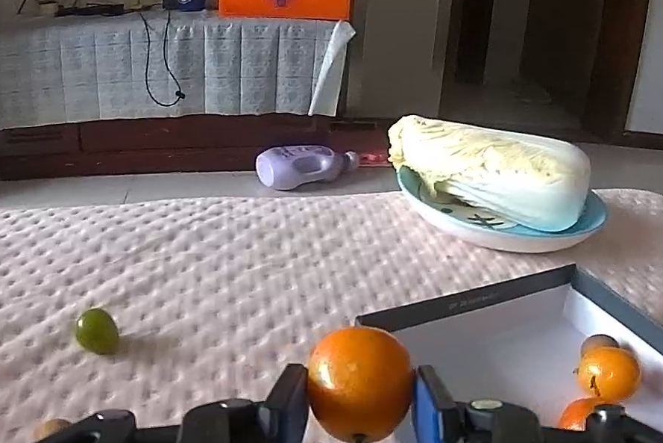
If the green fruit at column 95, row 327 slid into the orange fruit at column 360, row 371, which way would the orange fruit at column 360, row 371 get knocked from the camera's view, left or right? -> Right
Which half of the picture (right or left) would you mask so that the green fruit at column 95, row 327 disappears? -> Left
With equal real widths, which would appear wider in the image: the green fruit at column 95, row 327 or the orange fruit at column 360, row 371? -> The orange fruit
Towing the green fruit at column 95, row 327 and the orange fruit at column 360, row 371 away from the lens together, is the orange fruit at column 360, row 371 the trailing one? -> Yes
